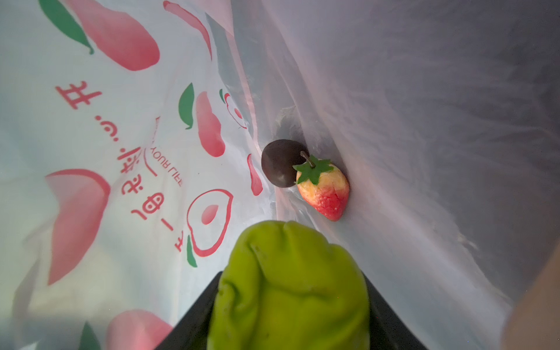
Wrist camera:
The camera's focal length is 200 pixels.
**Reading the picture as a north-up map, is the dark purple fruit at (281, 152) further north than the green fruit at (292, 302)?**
yes

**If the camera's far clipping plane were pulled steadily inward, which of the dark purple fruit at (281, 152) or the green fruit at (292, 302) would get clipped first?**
the dark purple fruit

